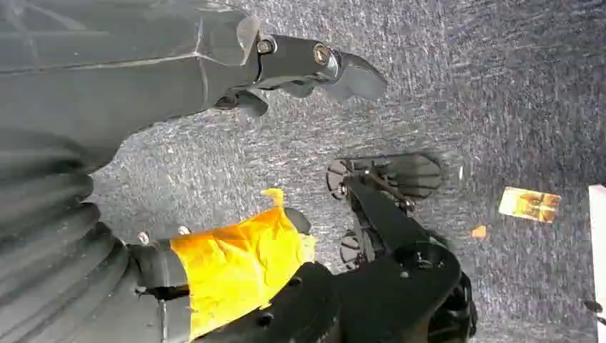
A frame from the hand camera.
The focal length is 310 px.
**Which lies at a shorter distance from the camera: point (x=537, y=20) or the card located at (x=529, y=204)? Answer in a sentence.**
Between point (x=537, y=20) and the card located at (x=529, y=204), the one more in the foreground is point (x=537, y=20).

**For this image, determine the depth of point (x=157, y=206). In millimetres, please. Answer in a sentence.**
From the viewpoint of this photo, point (x=157, y=206) is 1049 millimetres away.

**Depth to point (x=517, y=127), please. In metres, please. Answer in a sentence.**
From the viewpoint of this photo, point (x=517, y=127) is 0.574 metres away.

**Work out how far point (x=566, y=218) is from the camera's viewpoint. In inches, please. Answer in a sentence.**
From the viewpoint of this photo, point (x=566, y=218) is 23.1 inches away.

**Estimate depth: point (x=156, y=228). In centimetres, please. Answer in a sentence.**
In camera coordinates, point (x=156, y=228) has a depth of 108.6 centimetres.

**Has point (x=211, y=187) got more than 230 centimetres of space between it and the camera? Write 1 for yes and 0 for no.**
0

